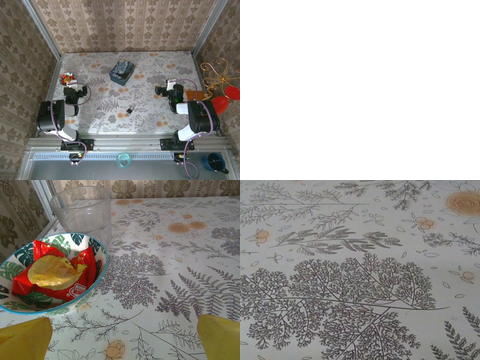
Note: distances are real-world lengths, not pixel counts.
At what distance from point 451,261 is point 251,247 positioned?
0.17 metres

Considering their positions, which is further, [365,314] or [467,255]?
[467,255]

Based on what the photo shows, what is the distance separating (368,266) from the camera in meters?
0.23

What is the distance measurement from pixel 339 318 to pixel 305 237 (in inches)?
3.66

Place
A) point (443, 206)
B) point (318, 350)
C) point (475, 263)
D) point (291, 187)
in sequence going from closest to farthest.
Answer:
point (318, 350) → point (475, 263) → point (443, 206) → point (291, 187)

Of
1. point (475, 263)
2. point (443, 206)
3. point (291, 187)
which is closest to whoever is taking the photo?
point (475, 263)

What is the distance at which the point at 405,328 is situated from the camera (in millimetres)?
187

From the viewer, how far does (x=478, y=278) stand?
217 mm

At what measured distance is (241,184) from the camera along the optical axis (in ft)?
1.04

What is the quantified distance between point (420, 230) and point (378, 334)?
11.1 cm

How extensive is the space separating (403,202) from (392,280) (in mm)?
101

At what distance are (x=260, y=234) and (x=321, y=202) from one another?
0.07 m

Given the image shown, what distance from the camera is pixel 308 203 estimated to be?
0.943 ft

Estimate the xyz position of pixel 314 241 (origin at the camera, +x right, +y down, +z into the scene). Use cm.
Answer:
(-3.9, -2.5, 24.7)

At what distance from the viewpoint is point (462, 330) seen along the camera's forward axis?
18.6 cm

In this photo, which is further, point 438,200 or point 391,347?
point 438,200

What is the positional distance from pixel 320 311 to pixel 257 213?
0.461 ft

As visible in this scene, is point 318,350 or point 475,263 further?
point 475,263

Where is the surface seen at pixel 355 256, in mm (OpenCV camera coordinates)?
(-5, -11, 234)

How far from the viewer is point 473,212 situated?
0.892 ft

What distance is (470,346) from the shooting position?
0.584ft

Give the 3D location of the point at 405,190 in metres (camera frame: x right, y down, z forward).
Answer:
(0.045, -0.080, 0.299)

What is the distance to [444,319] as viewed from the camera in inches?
7.54
